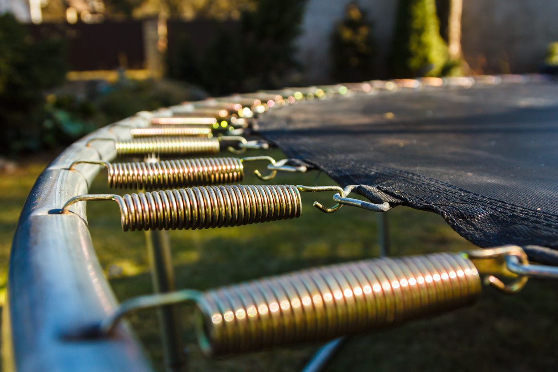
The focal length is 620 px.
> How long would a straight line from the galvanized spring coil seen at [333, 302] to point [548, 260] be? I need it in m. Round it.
about 0.09m
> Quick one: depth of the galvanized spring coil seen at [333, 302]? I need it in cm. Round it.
about 21cm
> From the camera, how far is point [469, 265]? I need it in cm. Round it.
about 22cm
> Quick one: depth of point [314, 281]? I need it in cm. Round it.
about 21cm
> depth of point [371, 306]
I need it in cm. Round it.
about 21cm
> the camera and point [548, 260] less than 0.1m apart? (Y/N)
N
